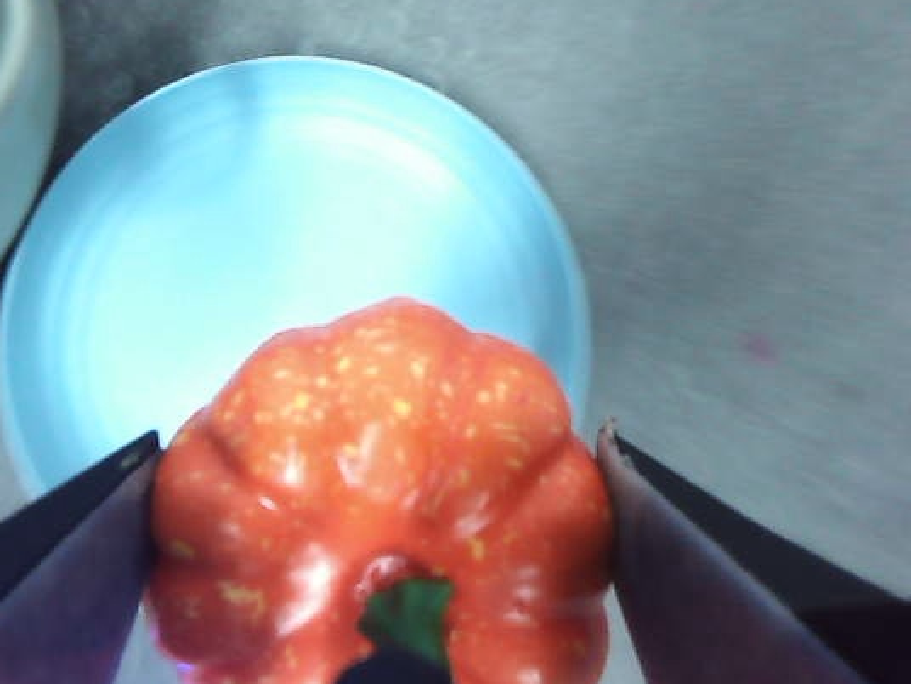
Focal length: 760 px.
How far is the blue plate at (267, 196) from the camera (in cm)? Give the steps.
Actual size ≈ 19.6 cm
Opposite edges: (4, 295), (559, 221)
Size in pixels = √((559 − 4)² + (295 − 221)²) = 560 px
Distance = focal length × actual size ÷ size in pixels = 760 × 19.6 ÷ 560 = 26.6 cm
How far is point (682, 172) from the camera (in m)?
0.30
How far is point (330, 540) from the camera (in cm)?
10.9
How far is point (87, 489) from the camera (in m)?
0.11
